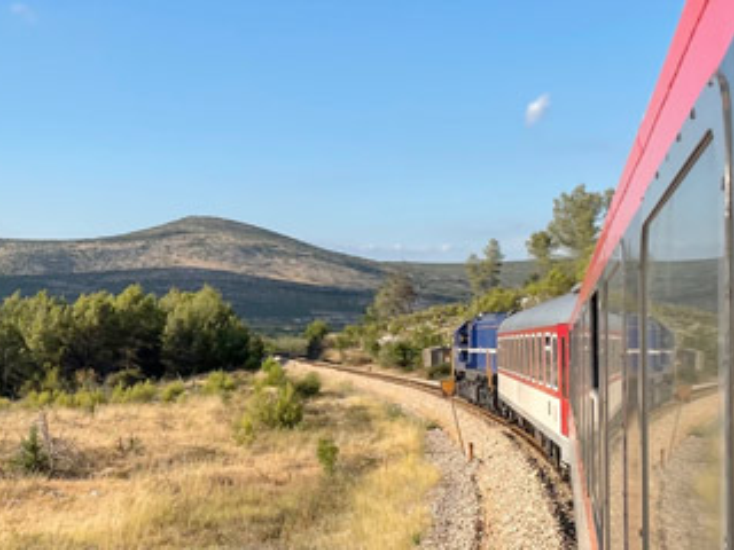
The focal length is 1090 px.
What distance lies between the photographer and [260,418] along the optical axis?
30.3m

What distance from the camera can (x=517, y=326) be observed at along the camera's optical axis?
67.5 ft

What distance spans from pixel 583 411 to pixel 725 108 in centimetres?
667

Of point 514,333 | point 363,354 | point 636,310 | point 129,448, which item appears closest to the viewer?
point 636,310

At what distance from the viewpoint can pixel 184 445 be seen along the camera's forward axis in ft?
89.6

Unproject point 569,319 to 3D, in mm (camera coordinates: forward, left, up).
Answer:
(12542, -2172, -490)

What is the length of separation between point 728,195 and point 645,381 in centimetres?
144

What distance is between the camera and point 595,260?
8860mm

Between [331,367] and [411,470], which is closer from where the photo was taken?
[411,470]

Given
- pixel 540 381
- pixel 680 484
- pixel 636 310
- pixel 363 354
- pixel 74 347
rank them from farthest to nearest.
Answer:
pixel 363 354 → pixel 74 347 → pixel 540 381 → pixel 636 310 → pixel 680 484

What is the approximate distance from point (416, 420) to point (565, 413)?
15.4 meters

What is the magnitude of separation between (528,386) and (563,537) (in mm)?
6314

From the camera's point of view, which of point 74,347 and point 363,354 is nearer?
point 74,347

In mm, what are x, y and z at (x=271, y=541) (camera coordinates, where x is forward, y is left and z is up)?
(14924, 1301, -3649)

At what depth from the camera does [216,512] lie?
17.1m

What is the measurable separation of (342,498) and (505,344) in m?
6.47

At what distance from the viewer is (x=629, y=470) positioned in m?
4.56

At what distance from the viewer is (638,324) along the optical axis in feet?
14.0

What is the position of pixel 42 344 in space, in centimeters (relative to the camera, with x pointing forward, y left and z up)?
(5278, 1610, -351)

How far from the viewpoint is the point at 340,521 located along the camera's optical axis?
54.0 feet

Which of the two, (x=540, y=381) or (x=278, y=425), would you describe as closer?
(x=540, y=381)

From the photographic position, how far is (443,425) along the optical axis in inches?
1139

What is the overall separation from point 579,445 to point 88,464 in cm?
1579
